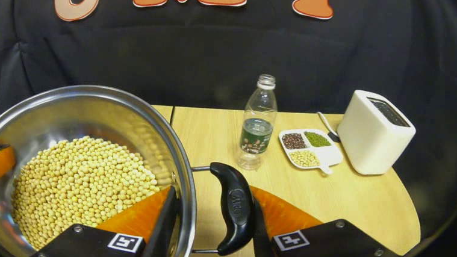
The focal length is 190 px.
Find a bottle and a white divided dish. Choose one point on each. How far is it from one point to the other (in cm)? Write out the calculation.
Bottle: at (259, 120), depth: about 33.3 cm
White divided dish: at (328, 153), depth: about 40.7 cm
Offset across the image: about 24.6 cm
Depth offset = 40.7 - 33.3 = 7.4 cm
Straight-line distance = sqrt(offset across the image^2 + depth offset^2) = sqrt(24.6^2 + 7.4^2) = 25.7 cm
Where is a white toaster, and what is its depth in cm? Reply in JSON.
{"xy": [360, 130], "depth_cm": 35.9}
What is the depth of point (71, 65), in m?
0.627
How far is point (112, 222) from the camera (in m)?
0.078
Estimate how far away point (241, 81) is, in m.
0.668
